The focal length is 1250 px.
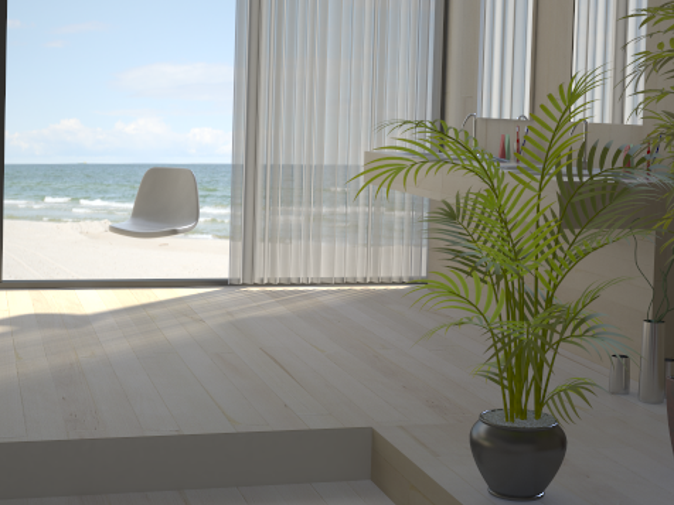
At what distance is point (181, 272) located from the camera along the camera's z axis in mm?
17134

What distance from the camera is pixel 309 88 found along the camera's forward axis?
686cm

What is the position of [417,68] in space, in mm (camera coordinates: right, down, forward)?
(448, -1031, 6972)

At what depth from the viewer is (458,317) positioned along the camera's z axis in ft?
20.3

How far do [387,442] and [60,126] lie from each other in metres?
13.4

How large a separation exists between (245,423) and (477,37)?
3298mm

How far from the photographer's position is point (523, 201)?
4903mm

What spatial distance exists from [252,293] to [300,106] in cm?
105

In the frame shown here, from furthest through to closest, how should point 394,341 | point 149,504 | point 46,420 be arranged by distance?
point 394,341
point 46,420
point 149,504

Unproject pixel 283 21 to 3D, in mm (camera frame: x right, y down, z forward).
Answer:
(-288, -1252, 6726)

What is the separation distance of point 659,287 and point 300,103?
2688 millimetres

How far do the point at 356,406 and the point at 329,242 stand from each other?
2.71 metres

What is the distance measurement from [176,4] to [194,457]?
44.2 feet

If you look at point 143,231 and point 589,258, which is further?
point 143,231

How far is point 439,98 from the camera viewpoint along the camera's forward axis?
7.02 m

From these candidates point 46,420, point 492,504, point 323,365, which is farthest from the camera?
point 323,365

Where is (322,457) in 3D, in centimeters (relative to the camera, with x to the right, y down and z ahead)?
(-5, 65, 404)

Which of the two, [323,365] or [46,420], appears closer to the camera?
[46,420]

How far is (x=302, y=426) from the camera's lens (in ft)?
13.3

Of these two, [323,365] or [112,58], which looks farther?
[112,58]

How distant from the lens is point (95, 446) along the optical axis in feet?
12.6

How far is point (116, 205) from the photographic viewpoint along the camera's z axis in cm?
1690

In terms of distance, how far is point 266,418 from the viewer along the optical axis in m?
4.15
